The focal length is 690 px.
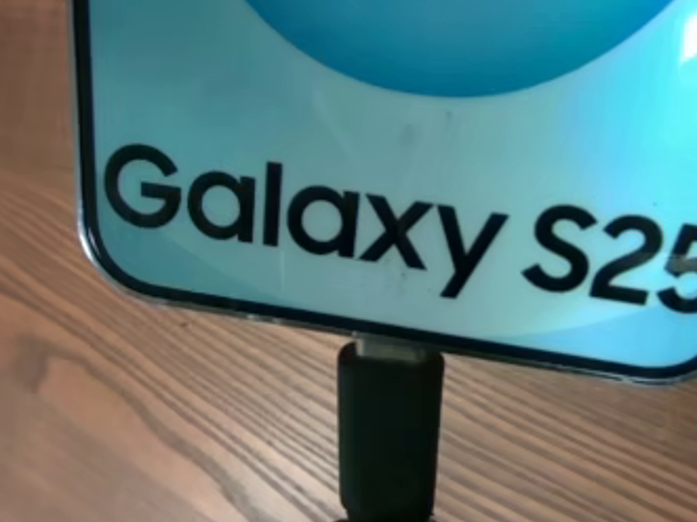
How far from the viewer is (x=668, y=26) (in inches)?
2.26

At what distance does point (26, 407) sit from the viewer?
523 millimetres

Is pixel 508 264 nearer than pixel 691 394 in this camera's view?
Yes

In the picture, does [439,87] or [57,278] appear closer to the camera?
[439,87]

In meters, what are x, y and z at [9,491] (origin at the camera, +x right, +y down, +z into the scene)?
(-0.261, 0.179, 0.531)

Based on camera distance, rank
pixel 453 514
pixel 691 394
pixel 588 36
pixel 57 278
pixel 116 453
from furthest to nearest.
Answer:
pixel 57 278, pixel 116 453, pixel 453 514, pixel 691 394, pixel 588 36

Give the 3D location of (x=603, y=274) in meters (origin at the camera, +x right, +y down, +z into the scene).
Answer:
(0.024, 0.001, 0.063)

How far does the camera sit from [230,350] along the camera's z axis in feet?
1.317

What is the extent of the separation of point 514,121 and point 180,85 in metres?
0.033

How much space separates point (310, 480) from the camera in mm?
361

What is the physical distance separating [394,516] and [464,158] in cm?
4.7

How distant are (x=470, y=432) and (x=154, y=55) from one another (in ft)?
0.887

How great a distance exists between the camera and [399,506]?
8.4 cm

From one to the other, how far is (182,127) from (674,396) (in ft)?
0.811

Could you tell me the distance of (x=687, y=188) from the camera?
6.0cm

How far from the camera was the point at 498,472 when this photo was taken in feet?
0.982

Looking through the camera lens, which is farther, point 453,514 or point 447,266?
point 453,514

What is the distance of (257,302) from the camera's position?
7.3 cm

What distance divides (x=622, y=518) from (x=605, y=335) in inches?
9.47

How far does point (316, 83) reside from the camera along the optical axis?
66mm

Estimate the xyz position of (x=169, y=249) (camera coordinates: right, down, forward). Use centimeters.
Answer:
(-1.9, -0.1, 7.4)

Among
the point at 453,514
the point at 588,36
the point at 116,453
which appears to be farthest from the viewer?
the point at 116,453
